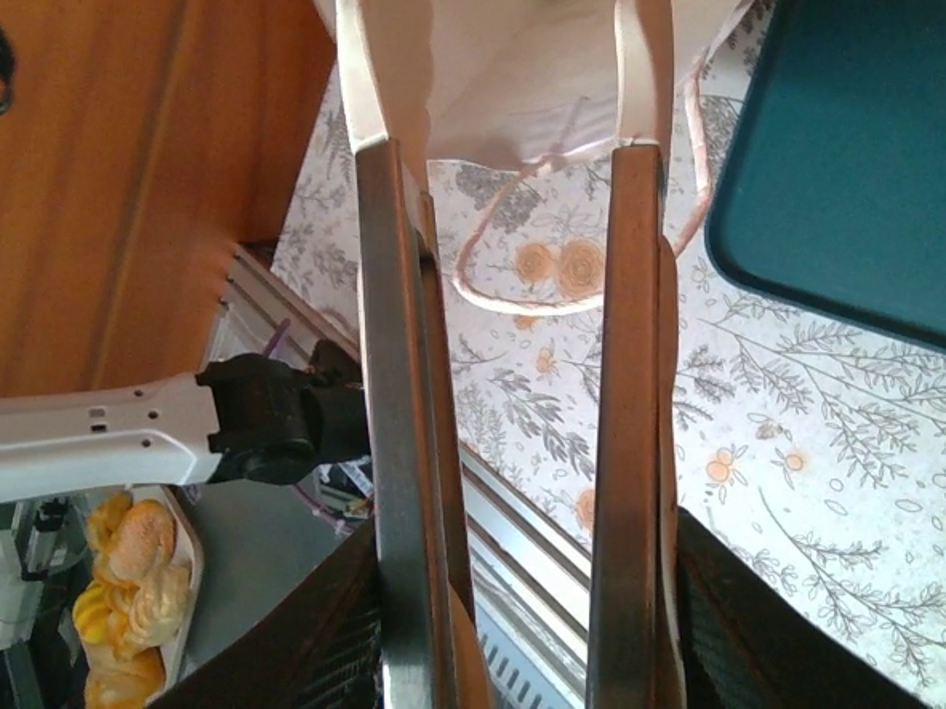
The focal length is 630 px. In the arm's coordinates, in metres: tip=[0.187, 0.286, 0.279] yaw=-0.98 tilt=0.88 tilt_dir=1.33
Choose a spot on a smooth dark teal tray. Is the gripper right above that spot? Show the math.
Smooth dark teal tray: at (869, 208)
Going straight down, the gripper lands at: (527, 539)
Gap right in the picture ≈ 0.008 m
Gap up in the picture ≈ 0.118 m
Picture right, in the arm's axes = (cos(yaw), sin(yaw)) = (cos(-0.98), sin(-0.98)) = (0.557, -0.830)
Picture up, in the arm's axes = (-sin(yaw), cos(yaw)) = (0.830, 0.557)
Move = gap right · picture right + gap up · picture up = 0.008 · (0.557, -0.830) + 0.118 · (0.830, 0.557) = (0.102, 0.059) m
New position = tip + move = (0.187, 0.286) + (0.102, 0.059) = (0.289, 0.345) m
Length of the move = √(0.102² + 0.059²) = 0.118 m
Lined up (within 0.02 m)? 0.118 ≥ 0.02, so no
